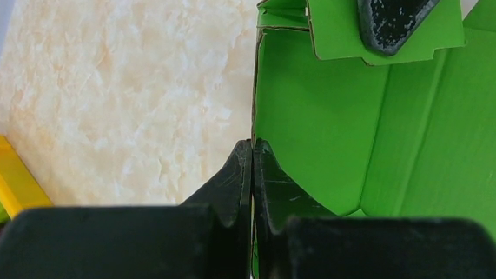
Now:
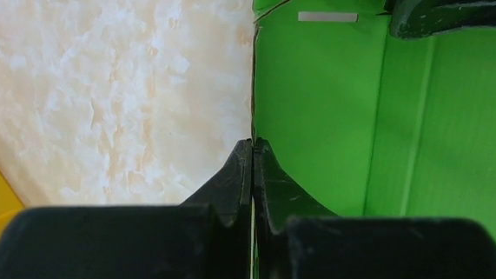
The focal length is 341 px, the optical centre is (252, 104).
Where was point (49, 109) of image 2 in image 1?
[125, 174]
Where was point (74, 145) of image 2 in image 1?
[145, 199]
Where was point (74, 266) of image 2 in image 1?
on the gripper
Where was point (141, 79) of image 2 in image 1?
[197, 131]
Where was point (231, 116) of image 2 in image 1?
hidden
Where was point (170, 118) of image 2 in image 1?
[221, 154]
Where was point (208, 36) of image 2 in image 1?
[243, 89]
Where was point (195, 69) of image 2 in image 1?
[236, 114]
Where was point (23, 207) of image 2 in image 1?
hidden
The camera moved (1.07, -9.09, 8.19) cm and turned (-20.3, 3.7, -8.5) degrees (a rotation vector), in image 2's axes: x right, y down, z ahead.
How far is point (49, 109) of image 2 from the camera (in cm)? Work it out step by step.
Match in image 1: (125, 174)
Lens distortion: small
Without the rotation = (125, 174) rotated by (20.3, -3.7, 8.5) degrees = (99, 31)
Shift in y = 31 − 109 = -78 px
Pixels from centre = 31 − 104 = -73 px
Depth = (focal length × move down − pixels from centre × move ahead) ÷ shift = (341 × (-9.09) − (-73) × 8.19) ÷ (-78) = (-3099.69 − (-597.87)) ÷ (-78) = -2501.82 ÷ (-78) = 32.1 cm
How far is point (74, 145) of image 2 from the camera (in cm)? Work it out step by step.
Match in image 1: (145, 199)
Lens distortion: small
Without the rotation = (145, 199) rotated by (20.3, -3.7, 8.5) degrees = (119, 59)
Shift in y = 59 − 145 = -86 px
Pixels from centre = 59 − 104 = -45 px
Depth = (focal length × move down − pixels from centre × move ahead) ÷ shift = (341 × (-9.09) − (-45) × 8.19) ÷ (-86) = (-3099.69 − (-368.55)) ÷ (-86) = -2731.14 ÷ (-86) = 31.8 cm
